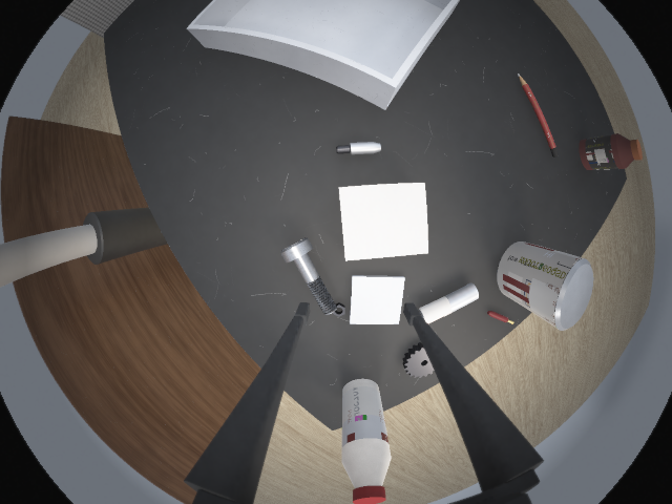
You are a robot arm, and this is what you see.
the spot at (529, 301) or the gear seen at (416, 361) nearer to camera
Answer in a sentence.
The spot at (529, 301) is closer to the camera.
Distance of the tile seen at (376, 299) from the lens, in cm? Tell me briefly.
Roughly 23.6 centimetres from the viewpoint.
Seen from the camera, which is farther off, the battery seen at (449, 303) or the block seen at (384, 221)? Answer in a sentence.
That's the battery.
Checking: how far is the battery seen at (449, 303) from the gear seen at (416, 361), in cm? Tell me briefly.
~8.5 centimetres
